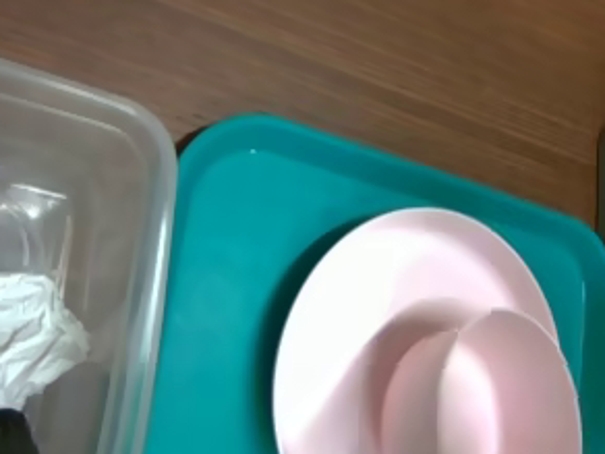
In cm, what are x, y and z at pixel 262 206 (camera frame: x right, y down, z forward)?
(-1.9, -1.0, 33.7)

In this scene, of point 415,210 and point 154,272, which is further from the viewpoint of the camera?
point 415,210

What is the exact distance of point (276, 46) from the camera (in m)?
0.36

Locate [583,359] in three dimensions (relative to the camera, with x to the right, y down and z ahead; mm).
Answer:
(183, 86, 426)

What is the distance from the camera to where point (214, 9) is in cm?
34.3

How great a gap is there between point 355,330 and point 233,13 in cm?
17.5

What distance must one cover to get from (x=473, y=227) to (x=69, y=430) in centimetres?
23.0

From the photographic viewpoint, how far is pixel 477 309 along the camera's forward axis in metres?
0.39

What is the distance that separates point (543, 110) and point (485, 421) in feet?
0.69

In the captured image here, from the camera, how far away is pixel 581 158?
0.46 m

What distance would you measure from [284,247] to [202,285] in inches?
1.83

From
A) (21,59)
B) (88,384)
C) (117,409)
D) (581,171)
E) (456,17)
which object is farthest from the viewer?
(581,171)

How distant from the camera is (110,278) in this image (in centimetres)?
22.9

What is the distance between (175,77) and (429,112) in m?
0.15

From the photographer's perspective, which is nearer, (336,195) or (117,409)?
(117,409)

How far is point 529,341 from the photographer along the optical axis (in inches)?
14.31

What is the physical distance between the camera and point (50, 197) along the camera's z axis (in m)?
0.29

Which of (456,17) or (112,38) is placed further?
(456,17)

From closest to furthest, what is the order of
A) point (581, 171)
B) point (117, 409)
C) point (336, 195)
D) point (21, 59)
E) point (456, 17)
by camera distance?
point (117, 409) < point (21, 59) < point (336, 195) < point (456, 17) < point (581, 171)

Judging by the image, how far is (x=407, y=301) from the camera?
367mm

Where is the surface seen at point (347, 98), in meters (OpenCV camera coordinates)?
(0.026, -0.072, 0.373)

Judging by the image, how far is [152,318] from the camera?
0.21 metres

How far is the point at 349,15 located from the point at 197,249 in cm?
16.3
